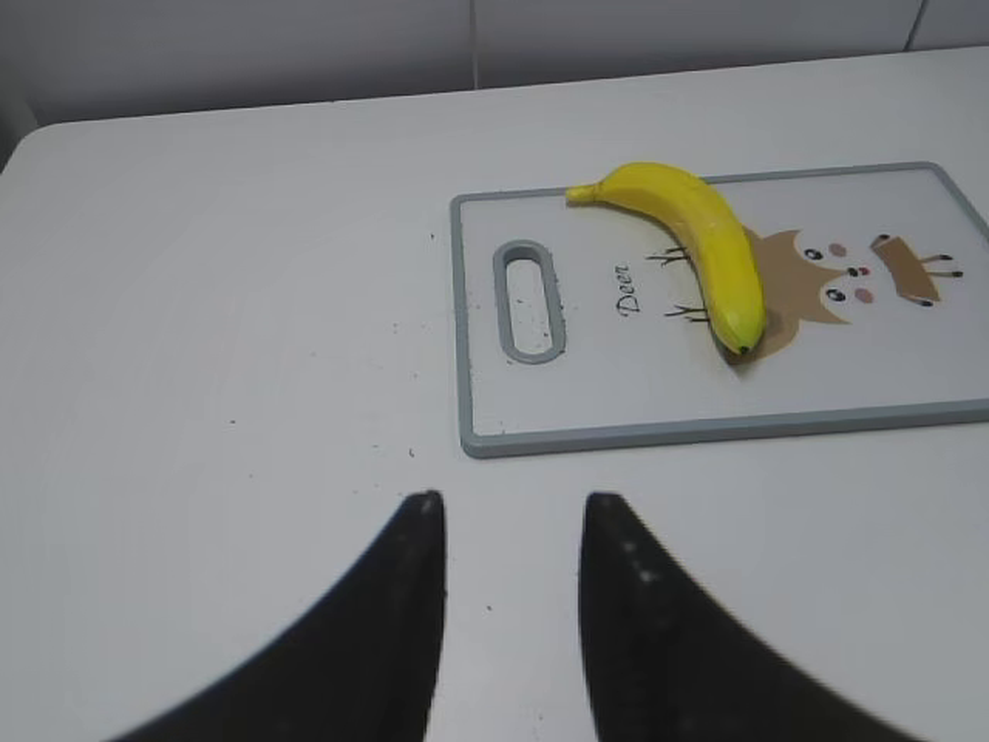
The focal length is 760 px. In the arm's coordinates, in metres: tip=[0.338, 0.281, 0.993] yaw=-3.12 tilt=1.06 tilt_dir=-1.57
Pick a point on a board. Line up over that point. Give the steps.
Board: pixel (620, 388)
Where the gripper would land: below the picture
Offset right in the picture ≈ 0.074 m
Offset up in the picture ≈ 0.208 m
Picture right, in the arm's axes = (cos(yaw), sin(yaw)) = (cos(-3.12), sin(-3.12)) = (-1.000, -0.022)
Picture up, in the arm's axes = (-sin(yaw), cos(yaw)) = (0.022, -1.000)
Move = offset right × picture right + offset up × picture up = 0.074 × (-1.000, -0.022) + 0.208 × (0.022, -1.000) = (-0.069, -0.210) m
Goal = tip + move = (0.338, 0.281) + (-0.069, -0.210) = (0.269, 0.071) m
Distance to move = √((-0.069)² + (-0.210)²) = 0.221 m
Lined up before moving (within 0.02 m)? 0.221 ≥ 0.02, so no
